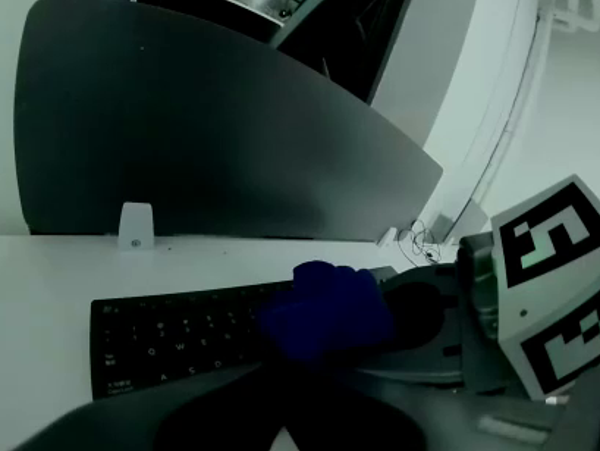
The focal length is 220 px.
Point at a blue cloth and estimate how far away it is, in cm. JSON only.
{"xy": [335, 309], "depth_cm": 13.1}
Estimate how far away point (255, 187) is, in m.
0.29
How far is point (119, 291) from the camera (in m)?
0.19
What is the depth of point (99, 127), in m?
0.16
